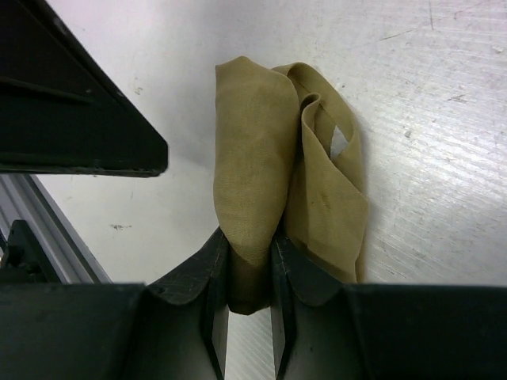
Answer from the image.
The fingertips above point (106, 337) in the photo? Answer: yes
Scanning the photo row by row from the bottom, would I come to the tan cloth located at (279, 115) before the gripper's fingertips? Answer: no
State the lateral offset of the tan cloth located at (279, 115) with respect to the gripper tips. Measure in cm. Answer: right: 1.4 cm
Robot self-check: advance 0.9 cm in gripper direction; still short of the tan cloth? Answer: yes
